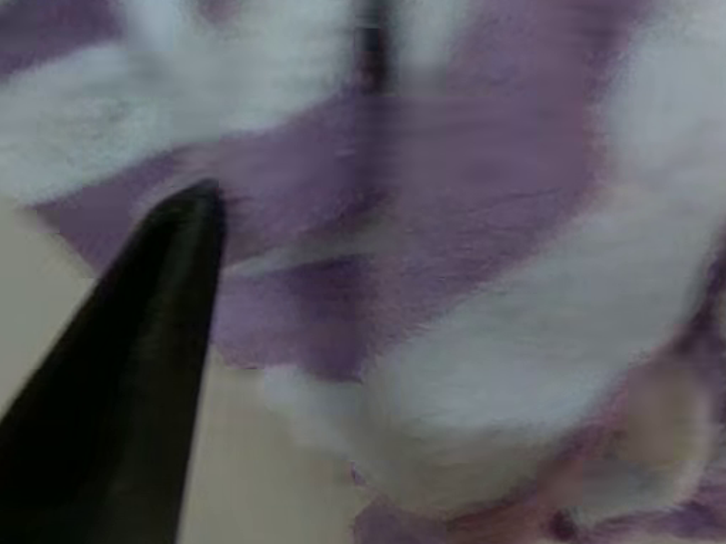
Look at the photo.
What distance separates pixel [208, 541] from the camera? Give it in centimetres. 20.5 centimeters
Give me the range from the camera to pixel [343, 516]. Give it in centimetres. 20.5 centimeters
Let me know the depth of pixel [280, 502]. Give it in centimetres. 20.5 centimeters
